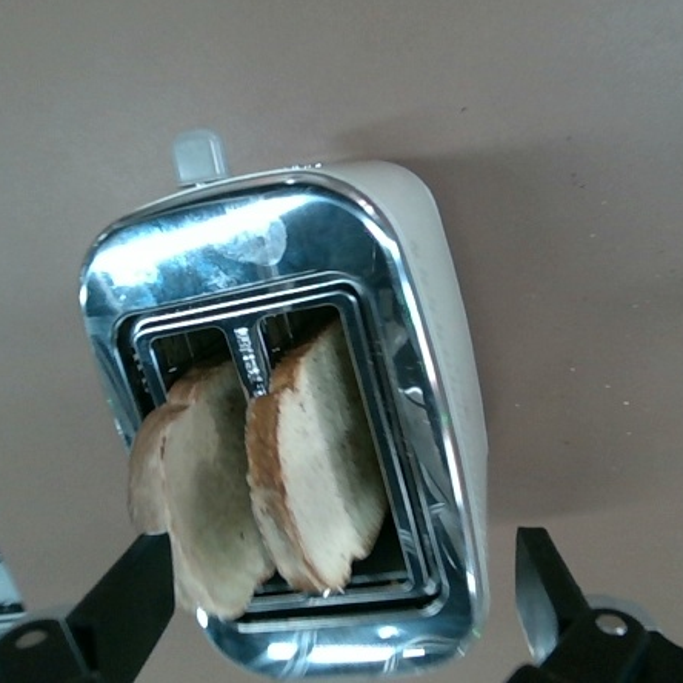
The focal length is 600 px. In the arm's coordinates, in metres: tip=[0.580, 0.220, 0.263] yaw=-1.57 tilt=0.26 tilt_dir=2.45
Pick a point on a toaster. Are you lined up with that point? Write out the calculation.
Toaster: at (228, 268)
Where the gripper would land: (396, 407)
Offset right in the picture ≈ -0.067 m
Offset up in the picture ≈ 0.059 m
Picture right, in the arm's axes = (cos(yaw), sin(yaw)) = (cos(-1.57), sin(-1.57)) = (0.001, -1.000)
Picture up, in the arm's axes = (-sin(yaw), cos(yaw)) = (1.000, 0.001)
Move = offset right * picture right + offset up * picture up = -0.067 * (0.001, -1.000) + 0.059 * (1.000, 0.001) = (0.059, 0.067) m
New position = tip + move = (0.580, 0.220) + (0.059, 0.067) = (0.639, 0.287) m
Length of the move = sqrt(0.059^2 + 0.067^2) = 0.089 m
Lined up (within 0.02 m)? 0.089 >= 0.02, so no
